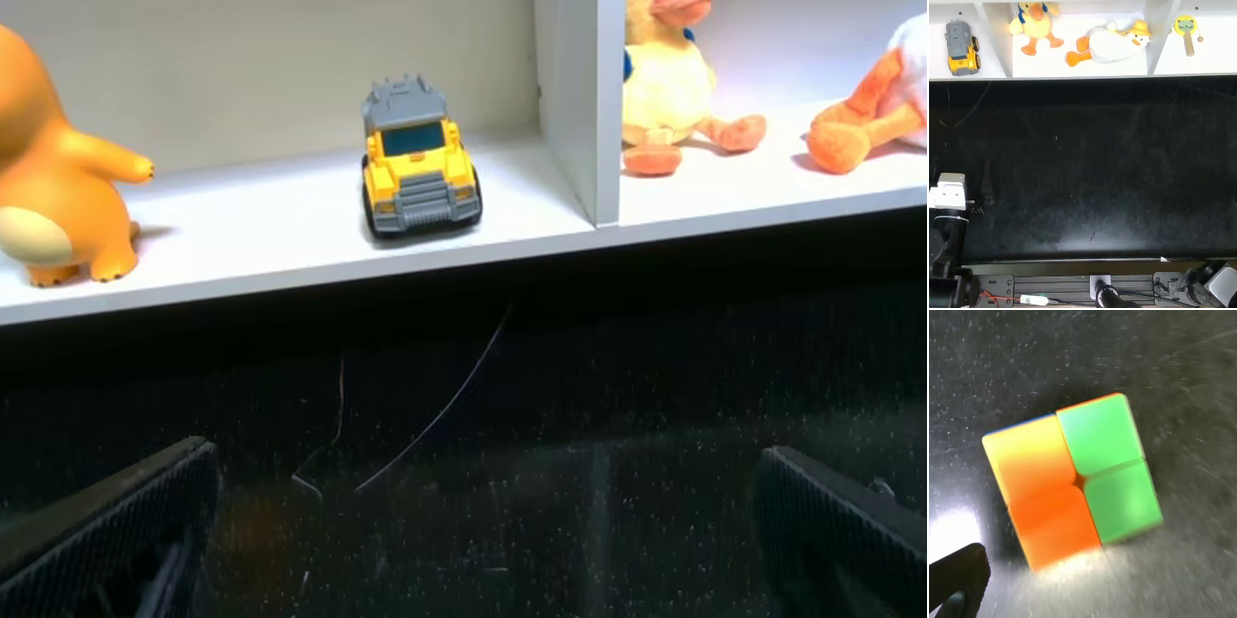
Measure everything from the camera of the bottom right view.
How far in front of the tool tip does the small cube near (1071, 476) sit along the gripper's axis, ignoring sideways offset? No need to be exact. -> 1 inch
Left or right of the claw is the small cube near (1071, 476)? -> left
